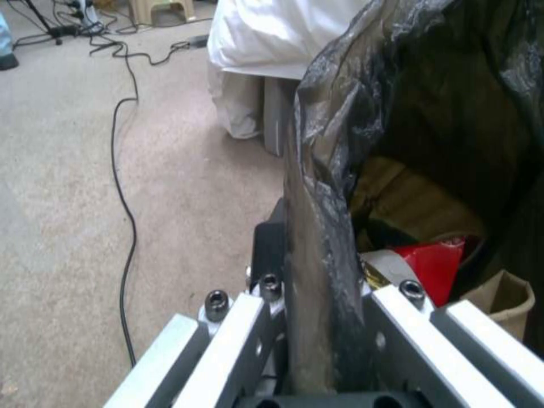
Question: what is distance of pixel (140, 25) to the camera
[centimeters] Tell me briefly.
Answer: Depth: 156.7 cm.

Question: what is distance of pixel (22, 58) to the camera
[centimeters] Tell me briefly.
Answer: Depth: 119.4 cm.

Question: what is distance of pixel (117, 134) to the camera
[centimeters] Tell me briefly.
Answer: Depth: 83.4 cm.

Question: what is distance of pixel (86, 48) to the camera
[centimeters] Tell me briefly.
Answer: Depth: 130.1 cm.

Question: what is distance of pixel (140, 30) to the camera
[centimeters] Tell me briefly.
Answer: Depth: 149.3 cm.

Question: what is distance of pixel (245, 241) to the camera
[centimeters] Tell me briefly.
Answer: Depth: 57.6 cm.

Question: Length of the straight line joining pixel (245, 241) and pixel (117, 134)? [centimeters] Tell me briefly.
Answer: The distance is about 53.5 cm.

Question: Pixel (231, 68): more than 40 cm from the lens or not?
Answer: yes

